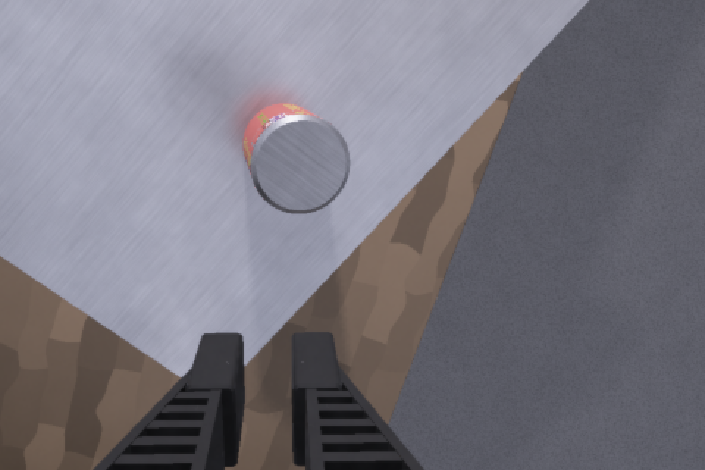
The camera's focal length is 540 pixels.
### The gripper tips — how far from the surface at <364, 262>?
438 mm

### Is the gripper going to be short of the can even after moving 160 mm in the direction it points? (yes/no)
yes

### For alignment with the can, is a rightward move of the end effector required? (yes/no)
yes

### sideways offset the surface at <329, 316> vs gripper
47 mm right

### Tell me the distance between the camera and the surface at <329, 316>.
556 mm

